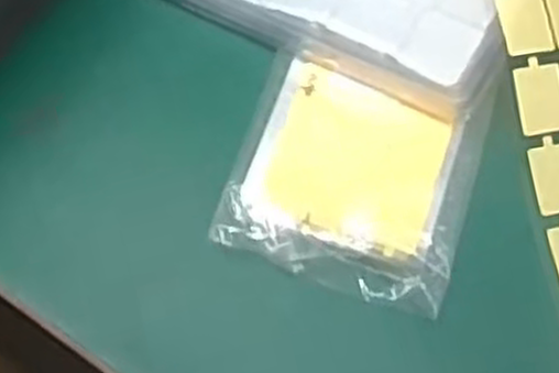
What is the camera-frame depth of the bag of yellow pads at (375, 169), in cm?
45.9
